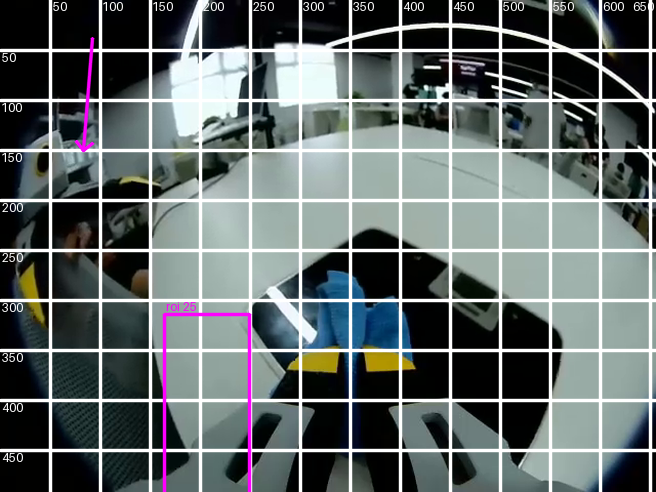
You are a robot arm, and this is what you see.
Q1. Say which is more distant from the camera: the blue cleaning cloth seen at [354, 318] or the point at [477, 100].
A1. The point at [477, 100] is deeper.

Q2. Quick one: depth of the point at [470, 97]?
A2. Roughly 187.9 centimetres.

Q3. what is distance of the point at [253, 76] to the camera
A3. Roughly 61.1 centimetres from the viewpoint.

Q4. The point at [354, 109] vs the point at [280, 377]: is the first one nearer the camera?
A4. nope

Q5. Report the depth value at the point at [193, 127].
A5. Depth: 296.1 centimetres.

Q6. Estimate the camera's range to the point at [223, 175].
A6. That's 46.9 centimetres.

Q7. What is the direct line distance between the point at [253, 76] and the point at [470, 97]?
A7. Approximately 270.3 centimetres.

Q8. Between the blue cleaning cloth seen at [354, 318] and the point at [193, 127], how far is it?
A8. Close to 472.0 centimetres.

